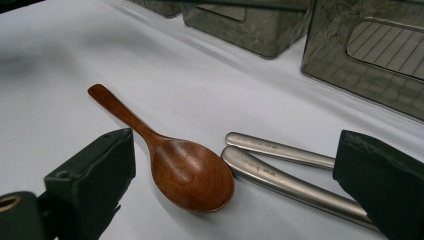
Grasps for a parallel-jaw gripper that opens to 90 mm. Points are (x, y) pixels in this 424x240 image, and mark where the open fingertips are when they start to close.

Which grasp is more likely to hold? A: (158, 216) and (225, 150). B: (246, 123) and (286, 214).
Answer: A

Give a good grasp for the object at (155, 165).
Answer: [[126, 143], [158, 118]]

